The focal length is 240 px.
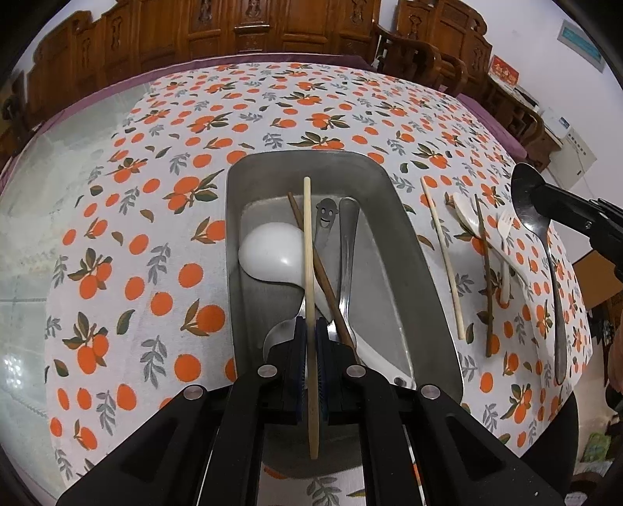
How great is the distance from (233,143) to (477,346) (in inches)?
13.38

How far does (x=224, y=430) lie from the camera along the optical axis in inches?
2.01

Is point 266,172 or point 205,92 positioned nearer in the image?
point 266,172

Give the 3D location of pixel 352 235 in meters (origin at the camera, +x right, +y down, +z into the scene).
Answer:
(0.036, -0.026, 0.205)

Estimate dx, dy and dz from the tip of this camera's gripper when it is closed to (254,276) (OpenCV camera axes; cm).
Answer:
(-3.9, -2.6, 3.5)

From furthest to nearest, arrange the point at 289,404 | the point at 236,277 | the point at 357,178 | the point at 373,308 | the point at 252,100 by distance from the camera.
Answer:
the point at 252,100 → the point at 357,178 → the point at 373,308 → the point at 236,277 → the point at 289,404

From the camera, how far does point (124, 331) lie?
14.2 centimetres

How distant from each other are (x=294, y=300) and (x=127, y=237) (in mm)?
170

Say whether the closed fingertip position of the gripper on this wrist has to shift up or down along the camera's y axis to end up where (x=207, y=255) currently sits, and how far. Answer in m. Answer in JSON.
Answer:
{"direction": "up", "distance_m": 0.043}

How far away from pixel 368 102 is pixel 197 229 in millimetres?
366

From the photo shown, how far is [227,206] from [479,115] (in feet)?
4.052

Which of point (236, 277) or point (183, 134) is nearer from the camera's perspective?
point (236, 277)

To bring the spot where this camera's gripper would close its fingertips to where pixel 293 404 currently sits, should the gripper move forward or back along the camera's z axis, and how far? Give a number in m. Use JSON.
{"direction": "back", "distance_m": 0.063}

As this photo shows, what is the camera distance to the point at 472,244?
231 millimetres

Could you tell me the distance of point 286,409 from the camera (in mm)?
65

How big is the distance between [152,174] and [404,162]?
1.007 feet

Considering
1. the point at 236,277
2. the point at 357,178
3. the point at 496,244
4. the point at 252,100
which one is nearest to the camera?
the point at 236,277

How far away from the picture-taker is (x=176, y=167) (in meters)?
0.219

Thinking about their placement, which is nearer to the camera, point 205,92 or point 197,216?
point 197,216

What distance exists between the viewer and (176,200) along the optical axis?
20.1 cm

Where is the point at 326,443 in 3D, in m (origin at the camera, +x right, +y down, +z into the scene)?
(0.010, 0.111, 0.119)

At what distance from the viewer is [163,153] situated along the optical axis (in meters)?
0.229

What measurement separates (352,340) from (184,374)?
123 mm

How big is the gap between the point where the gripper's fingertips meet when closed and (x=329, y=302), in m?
0.039

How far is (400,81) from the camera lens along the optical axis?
0.465 metres

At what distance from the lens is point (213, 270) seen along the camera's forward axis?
0.579 feet

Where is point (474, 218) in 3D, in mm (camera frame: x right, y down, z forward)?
(197, -56, 237)
